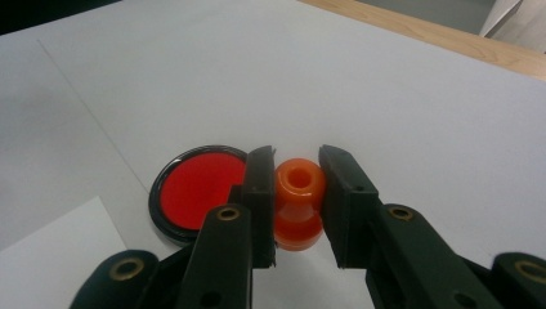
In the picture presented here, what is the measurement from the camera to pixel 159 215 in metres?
0.15

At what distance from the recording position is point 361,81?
0.25 m

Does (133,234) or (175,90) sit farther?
(175,90)

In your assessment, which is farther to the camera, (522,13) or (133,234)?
(522,13)

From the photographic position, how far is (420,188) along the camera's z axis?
6.82 inches

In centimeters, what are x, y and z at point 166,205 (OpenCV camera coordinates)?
(-6.1, 2.9, 16.0)

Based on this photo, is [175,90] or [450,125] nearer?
[450,125]

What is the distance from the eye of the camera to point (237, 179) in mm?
170

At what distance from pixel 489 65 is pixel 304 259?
26.4 centimetres

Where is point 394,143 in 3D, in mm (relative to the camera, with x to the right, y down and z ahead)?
(88, -8, 200)

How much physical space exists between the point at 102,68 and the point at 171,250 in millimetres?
231

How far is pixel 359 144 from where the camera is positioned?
20.1cm

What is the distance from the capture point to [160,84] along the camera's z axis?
0.27 m

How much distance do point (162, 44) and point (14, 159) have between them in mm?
184

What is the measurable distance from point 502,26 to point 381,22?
1.77 m

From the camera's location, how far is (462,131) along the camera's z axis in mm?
204

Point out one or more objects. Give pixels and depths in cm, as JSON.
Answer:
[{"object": "orange stamp", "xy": [298, 204], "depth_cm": 8.8}]

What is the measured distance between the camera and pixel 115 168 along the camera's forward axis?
0.649 ft
